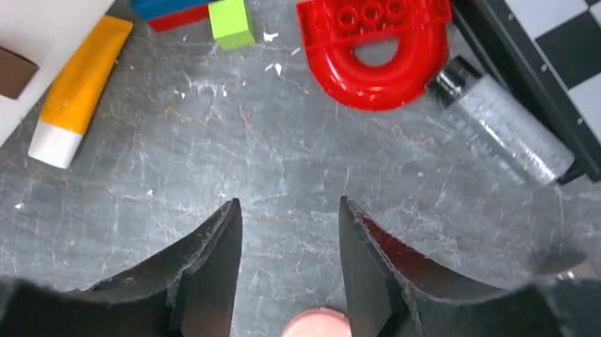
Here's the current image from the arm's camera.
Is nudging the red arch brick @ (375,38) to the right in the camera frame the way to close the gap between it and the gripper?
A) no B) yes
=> A
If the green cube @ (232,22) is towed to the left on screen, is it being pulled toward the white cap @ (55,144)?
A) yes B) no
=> A
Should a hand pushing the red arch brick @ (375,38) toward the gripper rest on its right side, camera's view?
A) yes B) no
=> A
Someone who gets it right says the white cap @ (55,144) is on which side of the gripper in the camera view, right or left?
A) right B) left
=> B
